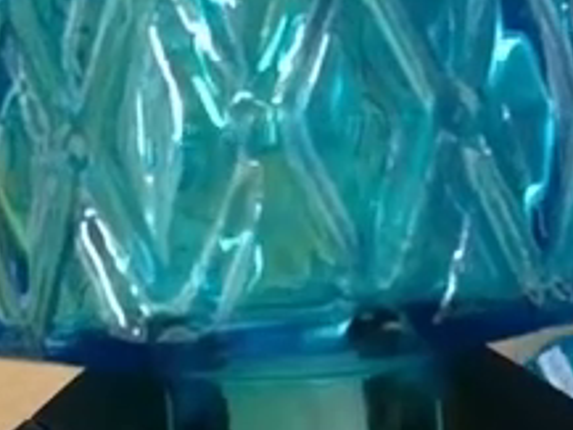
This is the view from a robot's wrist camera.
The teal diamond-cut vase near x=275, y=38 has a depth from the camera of 3 inches.
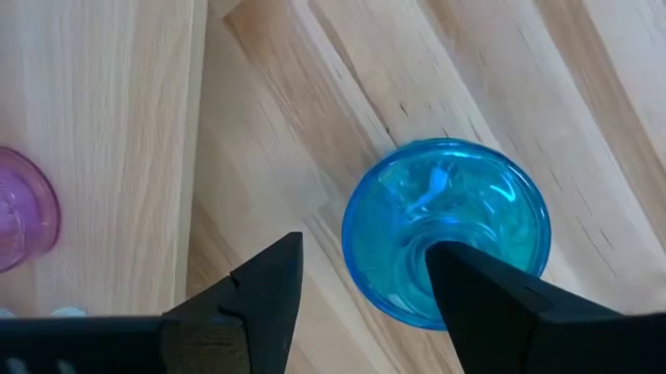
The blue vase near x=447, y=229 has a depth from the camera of 5 inches.
